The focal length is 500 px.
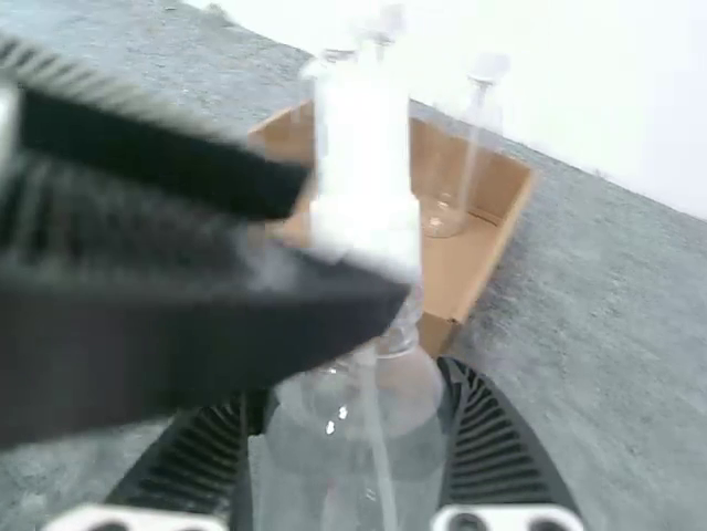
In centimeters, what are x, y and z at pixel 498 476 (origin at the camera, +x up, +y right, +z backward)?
(-3.6, 2.3, -8.5)

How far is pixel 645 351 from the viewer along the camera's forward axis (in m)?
0.269

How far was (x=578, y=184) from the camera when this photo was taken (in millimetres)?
398

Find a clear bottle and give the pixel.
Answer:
(355,431)

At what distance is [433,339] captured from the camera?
0.240 m

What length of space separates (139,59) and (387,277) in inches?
20.34

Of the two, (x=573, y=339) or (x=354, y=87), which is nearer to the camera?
(x=354, y=87)

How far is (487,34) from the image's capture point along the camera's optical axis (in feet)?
1.577

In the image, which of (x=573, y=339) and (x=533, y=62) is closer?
(x=573, y=339)

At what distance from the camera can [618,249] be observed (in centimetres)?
34.1

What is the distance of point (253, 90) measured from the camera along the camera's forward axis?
1.623 ft

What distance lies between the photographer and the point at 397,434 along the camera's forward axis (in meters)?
0.102

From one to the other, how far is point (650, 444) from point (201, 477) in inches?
8.68

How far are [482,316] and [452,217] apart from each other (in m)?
0.117

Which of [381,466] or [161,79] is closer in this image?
[381,466]

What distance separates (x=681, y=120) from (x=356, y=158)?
461 millimetres

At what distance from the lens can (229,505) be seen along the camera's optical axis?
0.079m

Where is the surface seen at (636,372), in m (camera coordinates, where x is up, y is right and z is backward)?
(-0.054, 0.141, -0.257)
